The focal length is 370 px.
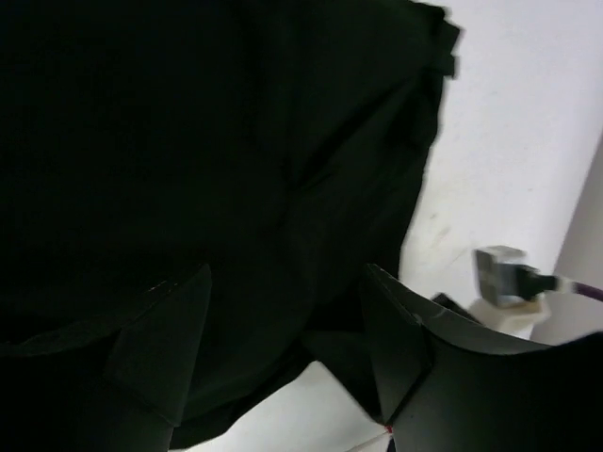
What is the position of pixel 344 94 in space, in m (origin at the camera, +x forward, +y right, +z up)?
(0.181, 0.020, 0.067)

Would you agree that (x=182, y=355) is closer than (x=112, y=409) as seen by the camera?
No

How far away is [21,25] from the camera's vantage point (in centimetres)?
11.8

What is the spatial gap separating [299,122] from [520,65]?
12.78 inches

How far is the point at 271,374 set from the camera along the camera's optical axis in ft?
0.848

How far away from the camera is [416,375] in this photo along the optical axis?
82 millimetres

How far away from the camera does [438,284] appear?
1.342 ft

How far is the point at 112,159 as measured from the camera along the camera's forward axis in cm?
14.4

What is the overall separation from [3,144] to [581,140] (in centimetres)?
64.8

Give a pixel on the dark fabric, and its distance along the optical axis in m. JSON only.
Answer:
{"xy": [188, 141], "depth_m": 0.159}

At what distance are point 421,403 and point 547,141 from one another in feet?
1.640

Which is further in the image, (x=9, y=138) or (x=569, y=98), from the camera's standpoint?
(x=569, y=98)

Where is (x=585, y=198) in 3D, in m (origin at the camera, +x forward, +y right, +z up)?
(0.605, 0.467, 0.055)

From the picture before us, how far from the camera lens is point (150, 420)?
91 millimetres

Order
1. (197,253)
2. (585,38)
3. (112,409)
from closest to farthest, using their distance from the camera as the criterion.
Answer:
(112,409), (197,253), (585,38)

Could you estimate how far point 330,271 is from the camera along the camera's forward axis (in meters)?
0.253

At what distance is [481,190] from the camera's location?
404 millimetres

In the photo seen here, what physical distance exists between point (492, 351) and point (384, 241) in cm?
23.1
